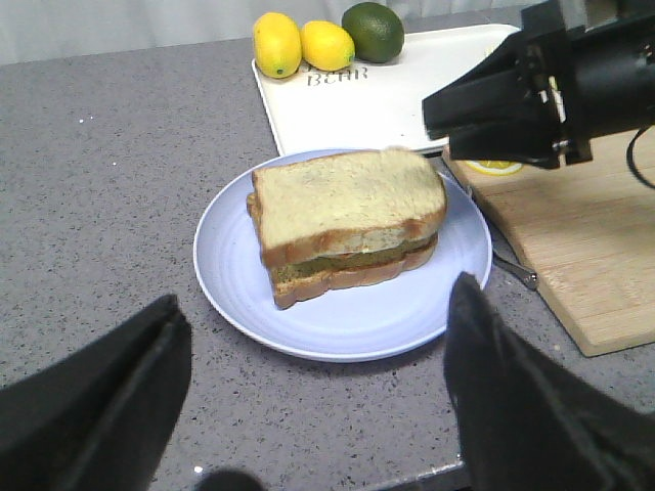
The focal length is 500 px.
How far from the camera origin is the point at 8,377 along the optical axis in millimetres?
334

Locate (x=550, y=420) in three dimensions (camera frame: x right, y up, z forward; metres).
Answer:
(0.033, -0.029, 0.075)

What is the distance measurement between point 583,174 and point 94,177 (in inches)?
18.09

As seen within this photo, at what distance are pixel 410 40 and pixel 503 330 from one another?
0.668 m

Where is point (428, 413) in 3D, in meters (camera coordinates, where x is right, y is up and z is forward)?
(0.061, -0.118, 0.310)

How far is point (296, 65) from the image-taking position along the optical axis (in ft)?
2.036

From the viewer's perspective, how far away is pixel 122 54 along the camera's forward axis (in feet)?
2.292

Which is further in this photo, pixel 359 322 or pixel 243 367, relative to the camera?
pixel 359 322

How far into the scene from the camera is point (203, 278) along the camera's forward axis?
14.00 inches

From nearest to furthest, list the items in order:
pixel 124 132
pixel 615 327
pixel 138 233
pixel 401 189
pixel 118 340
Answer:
pixel 118 340 → pixel 615 327 → pixel 401 189 → pixel 138 233 → pixel 124 132

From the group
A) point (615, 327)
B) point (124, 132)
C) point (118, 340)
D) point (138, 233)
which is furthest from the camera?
point (124, 132)

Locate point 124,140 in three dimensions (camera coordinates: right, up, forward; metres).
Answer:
(-0.219, 0.088, 0.541)

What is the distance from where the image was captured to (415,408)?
0.313 metres

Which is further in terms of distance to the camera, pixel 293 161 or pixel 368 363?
pixel 293 161

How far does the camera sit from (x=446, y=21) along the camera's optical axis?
76.7 cm

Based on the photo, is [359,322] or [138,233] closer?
[359,322]

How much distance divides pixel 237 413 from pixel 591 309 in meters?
0.244

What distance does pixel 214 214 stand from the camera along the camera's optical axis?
1.346ft

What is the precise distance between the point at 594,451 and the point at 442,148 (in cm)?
45.2

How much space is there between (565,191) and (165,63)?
1.712 ft

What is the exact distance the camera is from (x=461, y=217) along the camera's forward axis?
409 mm

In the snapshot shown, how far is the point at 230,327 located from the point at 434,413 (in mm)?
150

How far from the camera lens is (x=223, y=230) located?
41.4 centimetres
